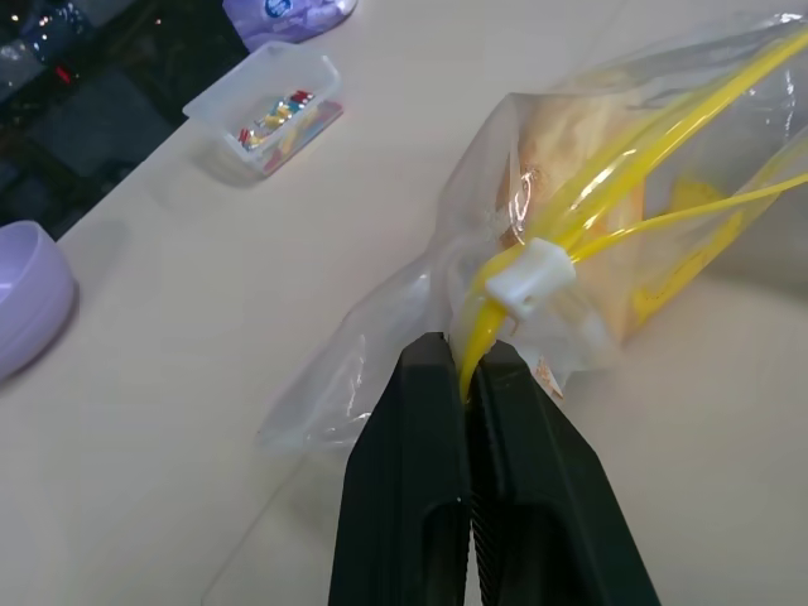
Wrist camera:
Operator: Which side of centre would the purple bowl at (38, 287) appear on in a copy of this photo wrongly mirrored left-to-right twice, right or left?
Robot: left
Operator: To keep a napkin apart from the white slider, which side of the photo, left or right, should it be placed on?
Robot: left
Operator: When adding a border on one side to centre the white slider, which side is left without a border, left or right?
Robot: left
